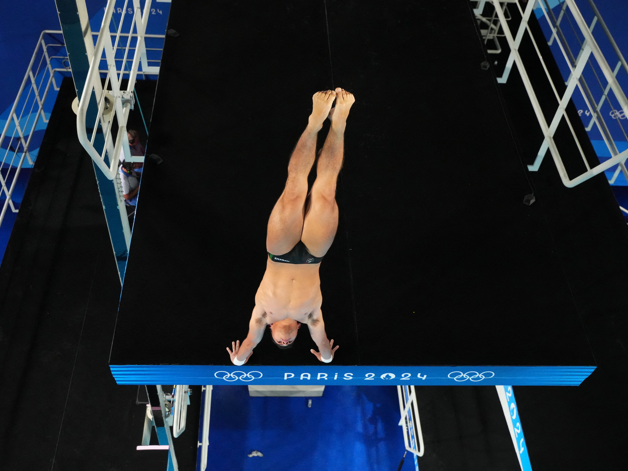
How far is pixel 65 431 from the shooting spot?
12.3ft

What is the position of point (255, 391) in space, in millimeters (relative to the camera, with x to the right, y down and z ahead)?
(-617, 1634, 5748)

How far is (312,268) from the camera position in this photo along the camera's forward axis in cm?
264

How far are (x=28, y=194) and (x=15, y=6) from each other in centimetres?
225

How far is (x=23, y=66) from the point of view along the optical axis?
20.3 ft

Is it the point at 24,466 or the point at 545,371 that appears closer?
the point at 545,371

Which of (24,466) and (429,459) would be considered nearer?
(24,466)

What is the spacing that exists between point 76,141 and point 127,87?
73 cm

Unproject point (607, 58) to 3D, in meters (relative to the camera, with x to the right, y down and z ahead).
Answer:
(3.44, -2.07, 6.53)

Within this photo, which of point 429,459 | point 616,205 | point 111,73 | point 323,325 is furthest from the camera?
point 429,459

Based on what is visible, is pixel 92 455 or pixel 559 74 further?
pixel 559 74

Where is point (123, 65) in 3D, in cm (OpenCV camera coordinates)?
(-126, -113, 364)

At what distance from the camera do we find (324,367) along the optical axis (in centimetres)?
299

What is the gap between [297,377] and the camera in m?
3.08

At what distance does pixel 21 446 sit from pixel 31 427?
4.9 inches

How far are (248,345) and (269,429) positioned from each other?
3069mm

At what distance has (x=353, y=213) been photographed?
3.63m

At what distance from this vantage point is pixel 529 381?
3106 millimetres

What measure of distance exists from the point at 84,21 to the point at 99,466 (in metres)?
2.80

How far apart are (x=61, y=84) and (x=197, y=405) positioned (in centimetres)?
400

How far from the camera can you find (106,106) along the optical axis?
340 centimetres

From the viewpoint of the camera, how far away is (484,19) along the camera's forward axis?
19.2 ft

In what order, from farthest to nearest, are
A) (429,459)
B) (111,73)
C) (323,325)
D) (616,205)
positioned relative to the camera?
(429,459) → (616,205) → (111,73) → (323,325)
